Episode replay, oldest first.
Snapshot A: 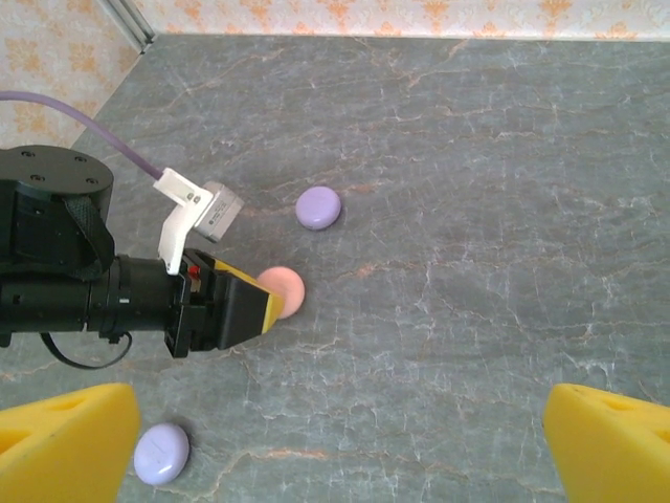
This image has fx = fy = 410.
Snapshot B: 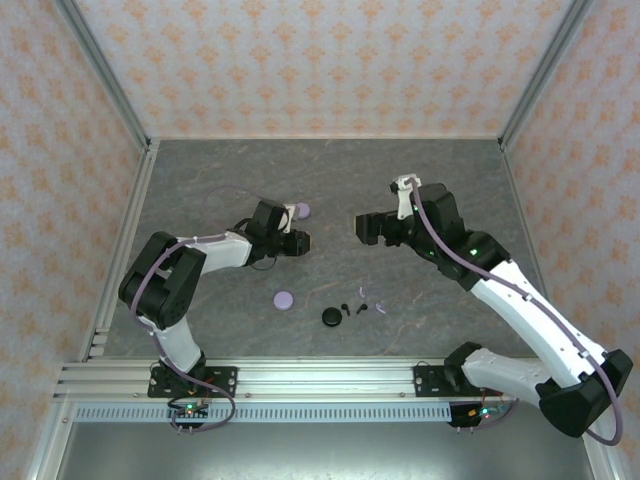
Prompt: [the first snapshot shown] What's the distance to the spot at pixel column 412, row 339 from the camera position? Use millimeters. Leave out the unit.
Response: 359

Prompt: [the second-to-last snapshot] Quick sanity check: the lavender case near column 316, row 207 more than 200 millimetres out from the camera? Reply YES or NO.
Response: YES.

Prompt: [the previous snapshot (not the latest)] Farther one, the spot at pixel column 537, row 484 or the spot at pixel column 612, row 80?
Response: spot at pixel column 612, row 80

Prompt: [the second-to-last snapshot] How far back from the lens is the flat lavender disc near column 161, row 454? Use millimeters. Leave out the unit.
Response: 355

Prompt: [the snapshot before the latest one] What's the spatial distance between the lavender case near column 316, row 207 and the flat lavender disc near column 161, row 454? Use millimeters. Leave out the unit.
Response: 270

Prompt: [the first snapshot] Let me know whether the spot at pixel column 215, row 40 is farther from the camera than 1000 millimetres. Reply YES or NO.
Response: NO.

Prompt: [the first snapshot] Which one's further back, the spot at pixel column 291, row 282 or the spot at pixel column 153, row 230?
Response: spot at pixel column 153, row 230

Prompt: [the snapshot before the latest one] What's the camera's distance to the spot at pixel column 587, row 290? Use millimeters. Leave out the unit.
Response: 338

